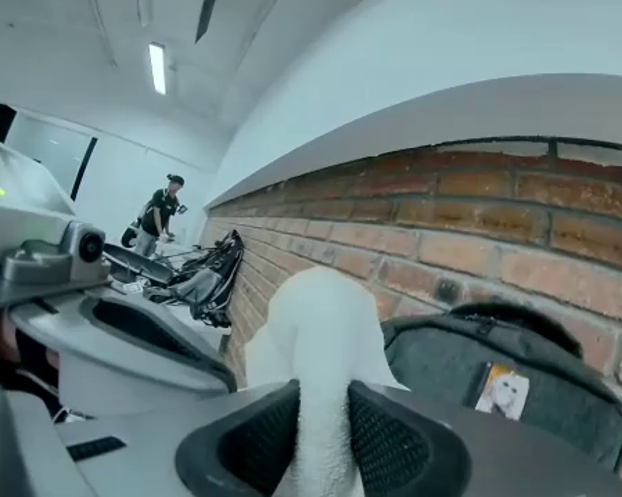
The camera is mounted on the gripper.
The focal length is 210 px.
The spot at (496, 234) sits 22.2 centimetres from the camera.
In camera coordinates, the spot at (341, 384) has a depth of 8.8 centimetres.
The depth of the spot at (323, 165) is 56.1 centimetres.
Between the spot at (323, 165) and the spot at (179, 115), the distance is 460.0 centimetres.
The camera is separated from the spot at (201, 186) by 380.0 centimetres.
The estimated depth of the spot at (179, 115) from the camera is 350.0 centimetres.
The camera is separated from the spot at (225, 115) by 341.0 centimetres.
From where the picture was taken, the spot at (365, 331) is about 11.3 centimetres away.
